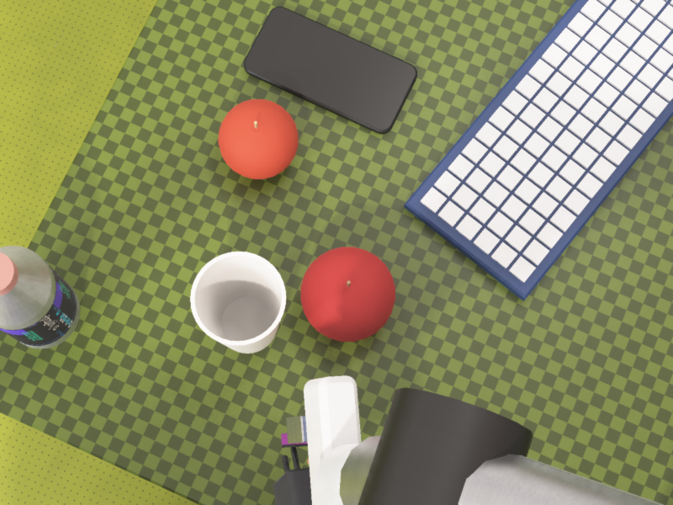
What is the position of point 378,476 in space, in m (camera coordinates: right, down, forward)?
(0.024, 0.125, 0.662)

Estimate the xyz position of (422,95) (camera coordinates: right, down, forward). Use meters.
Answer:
(0.076, -0.139, 1.051)

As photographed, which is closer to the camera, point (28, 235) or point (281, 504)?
point (281, 504)

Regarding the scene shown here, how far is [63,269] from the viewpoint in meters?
1.013

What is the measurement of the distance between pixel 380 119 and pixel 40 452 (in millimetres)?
977

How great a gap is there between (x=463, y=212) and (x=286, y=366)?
198 millimetres

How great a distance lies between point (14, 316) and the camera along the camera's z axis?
88.6 centimetres

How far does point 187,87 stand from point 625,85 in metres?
0.384

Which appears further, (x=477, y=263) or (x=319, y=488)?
(x=477, y=263)

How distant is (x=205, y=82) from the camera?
3.456 feet

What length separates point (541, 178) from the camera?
1.016 metres

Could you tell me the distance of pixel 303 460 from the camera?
3.201 feet

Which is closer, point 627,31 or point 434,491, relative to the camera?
point 434,491

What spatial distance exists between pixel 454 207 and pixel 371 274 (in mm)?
113

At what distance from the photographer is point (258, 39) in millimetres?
1054

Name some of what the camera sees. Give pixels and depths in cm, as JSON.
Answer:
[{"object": "phone", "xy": [331, 70], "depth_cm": 104.8}, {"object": "cup", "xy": [239, 300], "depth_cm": 100.3}]

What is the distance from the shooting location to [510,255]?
3.281 ft

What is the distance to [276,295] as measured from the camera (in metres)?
0.938
